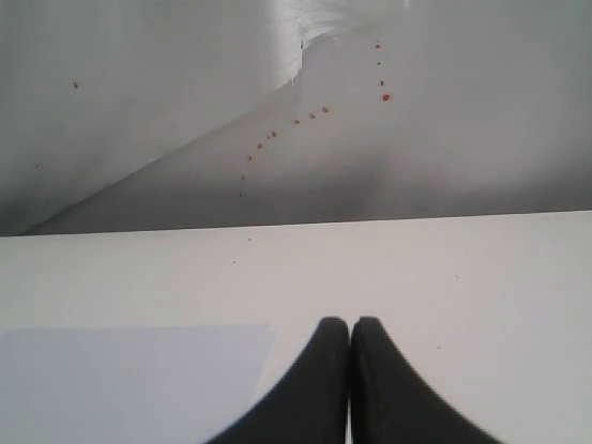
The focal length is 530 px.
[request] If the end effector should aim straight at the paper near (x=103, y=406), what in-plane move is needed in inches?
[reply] It needs 8.2 inches to the left and 9.1 inches down.
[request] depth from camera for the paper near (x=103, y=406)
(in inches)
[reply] Around 18.5 inches.
